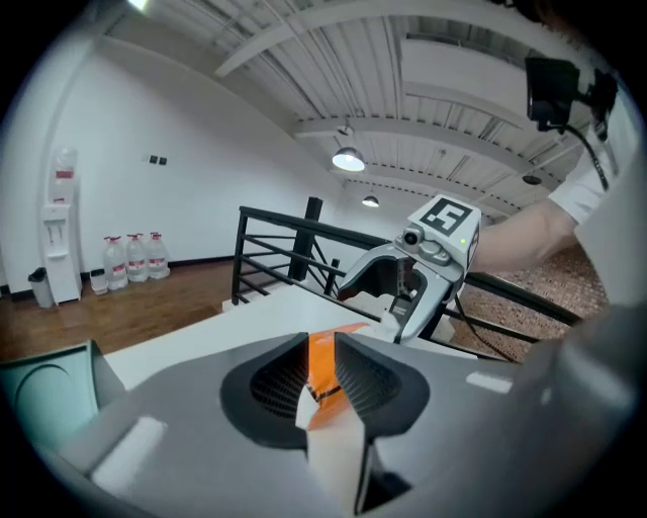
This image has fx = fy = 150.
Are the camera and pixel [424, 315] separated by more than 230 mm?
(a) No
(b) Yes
(a)
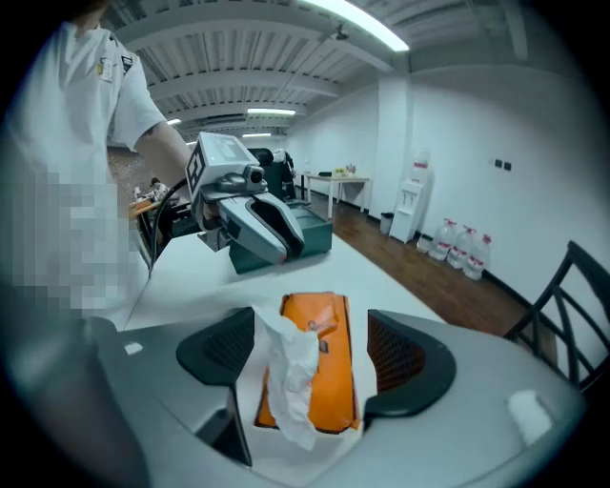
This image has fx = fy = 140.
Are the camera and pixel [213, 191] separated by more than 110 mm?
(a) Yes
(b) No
(a)
